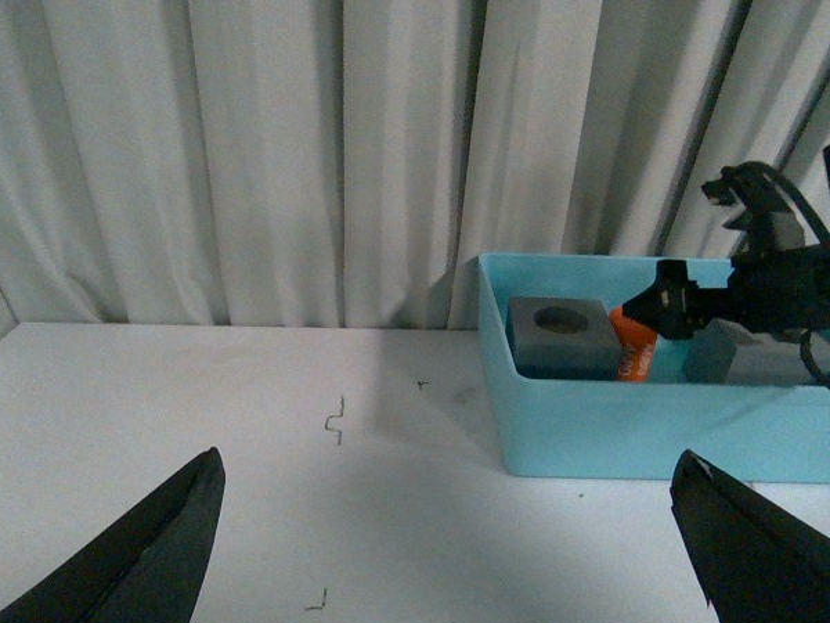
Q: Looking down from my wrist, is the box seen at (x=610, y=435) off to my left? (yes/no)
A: No.
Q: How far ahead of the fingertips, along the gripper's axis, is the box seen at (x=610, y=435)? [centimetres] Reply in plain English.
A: Depth-wise, along the approach, the box seen at (x=610, y=435) lies in front of the fingers by 25.4 centimetres.
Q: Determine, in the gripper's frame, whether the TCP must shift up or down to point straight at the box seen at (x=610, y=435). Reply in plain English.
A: In the gripper frame, pointing straight at the box seen at (x=610, y=435) requires the gripper to move down.
